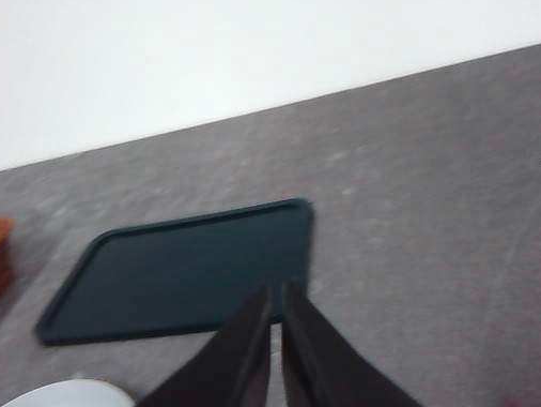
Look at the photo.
(1) Find the distance between the dark tray at (181, 270) and the camera. Measure in centimeters. (Use 'NOT_FOUND' if it's out of view.)
Solution: ~48.3 cm.
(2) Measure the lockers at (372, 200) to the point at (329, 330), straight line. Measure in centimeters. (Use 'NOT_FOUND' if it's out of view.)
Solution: NOT_FOUND
(3) Looking at this photo, would you say the point at (26, 286) is nearer to the camera than the point at (484, 65)? Reply YES or NO.
Solution: YES.
